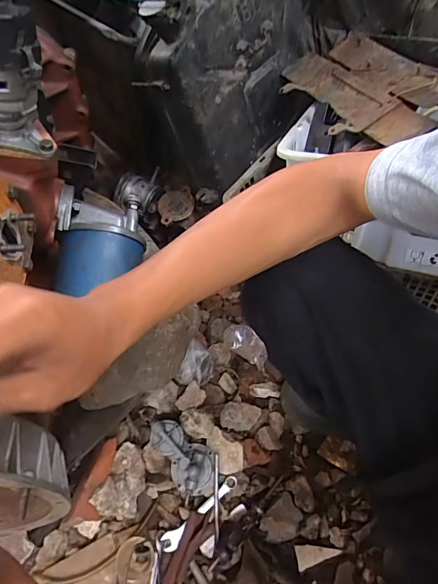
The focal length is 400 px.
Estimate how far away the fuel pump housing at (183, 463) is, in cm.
67.1
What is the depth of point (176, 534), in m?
0.637
